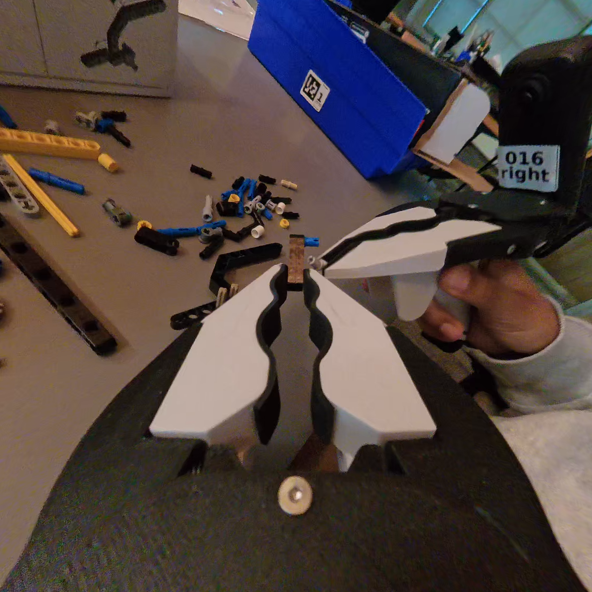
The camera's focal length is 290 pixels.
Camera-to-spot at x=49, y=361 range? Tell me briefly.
0.123 meters, roughly.

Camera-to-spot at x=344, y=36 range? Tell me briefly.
0.330 meters, roughly.

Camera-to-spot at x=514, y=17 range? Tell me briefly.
4.697 meters, roughly.

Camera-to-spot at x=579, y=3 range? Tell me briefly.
4.283 meters, roughly.

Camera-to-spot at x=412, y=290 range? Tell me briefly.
0.175 meters, roughly.

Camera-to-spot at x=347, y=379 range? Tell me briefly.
0.076 meters, roughly.

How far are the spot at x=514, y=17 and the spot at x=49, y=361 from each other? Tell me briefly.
It's about 7.444 meters.

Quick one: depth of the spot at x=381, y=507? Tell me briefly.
Around 0.048 meters.

